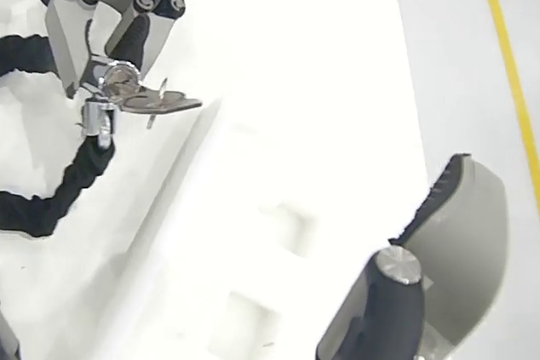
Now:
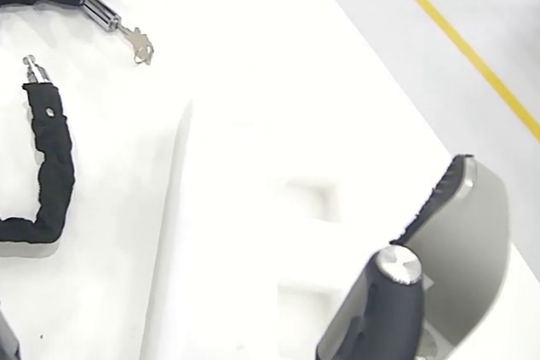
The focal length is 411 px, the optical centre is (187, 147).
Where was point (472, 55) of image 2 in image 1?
[517, 93]
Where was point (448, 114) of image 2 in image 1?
[465, 142]
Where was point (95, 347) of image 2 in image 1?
[68, 288]
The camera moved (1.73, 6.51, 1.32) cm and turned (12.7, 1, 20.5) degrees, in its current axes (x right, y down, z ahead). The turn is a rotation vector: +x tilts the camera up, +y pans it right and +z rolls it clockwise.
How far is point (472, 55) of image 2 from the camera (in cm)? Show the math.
Same point in image 1: (517, 93)
Lens distortion: too large to triangulate
Depth by eye: about 171.3 cm
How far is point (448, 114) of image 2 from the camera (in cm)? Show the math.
Same point in image 1: (465, 142)
Lens distortion: too large to triangulate
Depth by eye: about 144.7 cm
